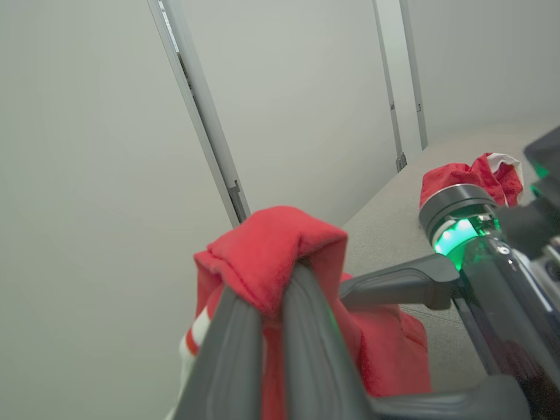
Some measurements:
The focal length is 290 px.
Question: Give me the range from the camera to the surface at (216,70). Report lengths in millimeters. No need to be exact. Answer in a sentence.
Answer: The depth is 700 millimetres.

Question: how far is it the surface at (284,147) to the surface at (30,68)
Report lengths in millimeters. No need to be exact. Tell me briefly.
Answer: Close to 628 millimetres.

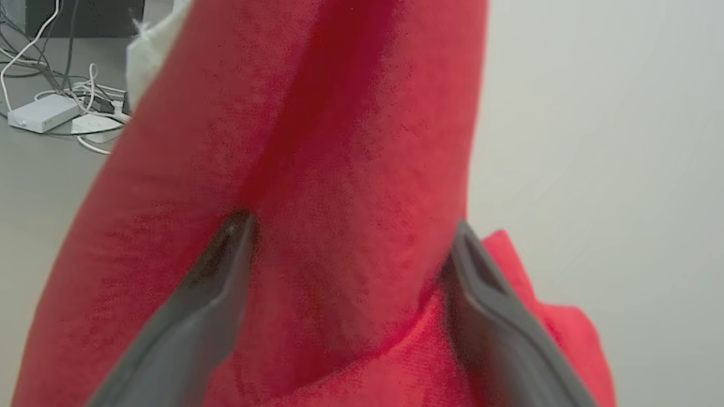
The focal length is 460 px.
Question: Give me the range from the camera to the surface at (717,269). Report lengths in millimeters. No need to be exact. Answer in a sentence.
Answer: The depth is 517 millimetres.

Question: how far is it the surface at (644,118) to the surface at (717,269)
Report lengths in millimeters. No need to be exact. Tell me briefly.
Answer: Close to 190 millimetres.

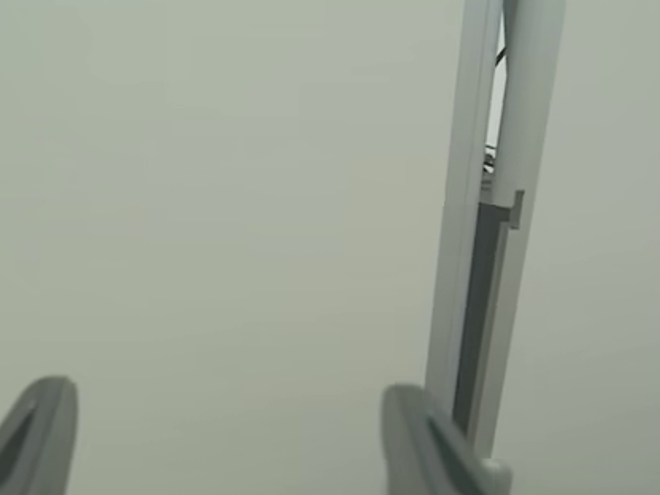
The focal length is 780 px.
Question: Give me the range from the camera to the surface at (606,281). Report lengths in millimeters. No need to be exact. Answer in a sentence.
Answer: The depth is 727 millimetres.

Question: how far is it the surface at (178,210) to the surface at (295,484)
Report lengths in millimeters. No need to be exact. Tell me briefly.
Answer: Close to 293 millimetres.

